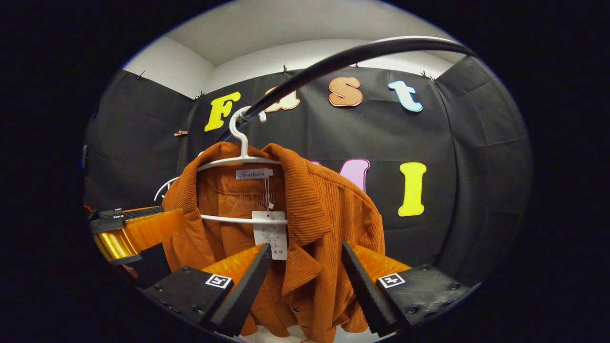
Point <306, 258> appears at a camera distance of 152 mm.
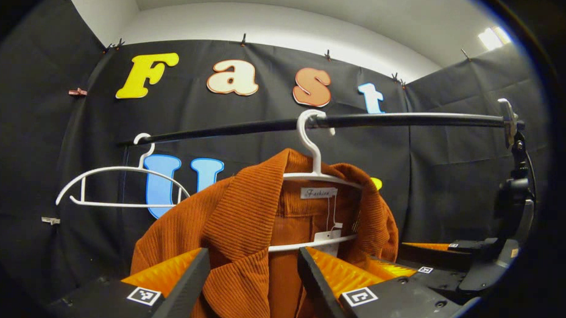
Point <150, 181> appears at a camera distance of 606 mm.
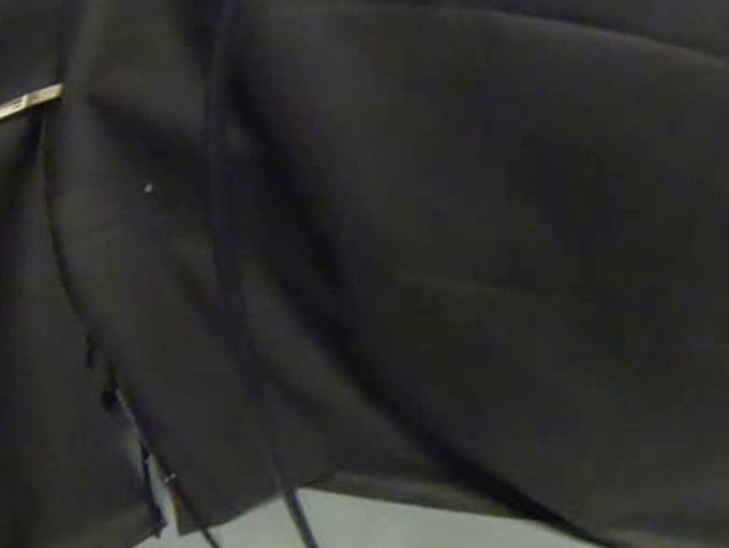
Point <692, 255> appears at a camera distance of 495 mm.
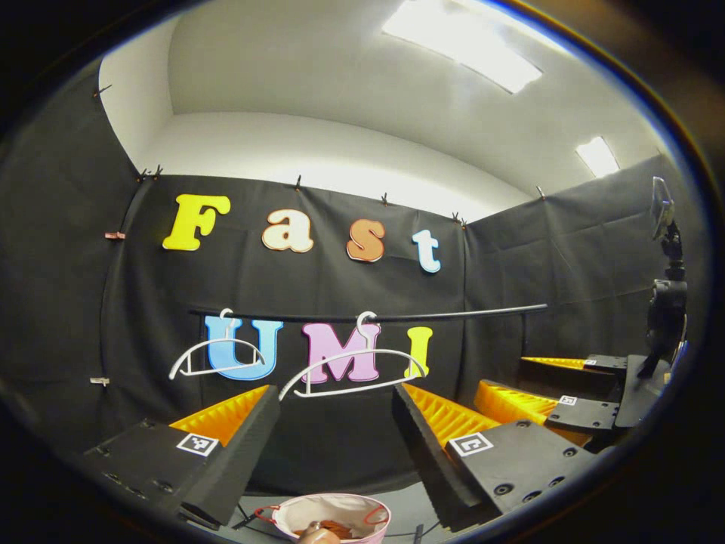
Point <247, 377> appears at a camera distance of 769 mm.
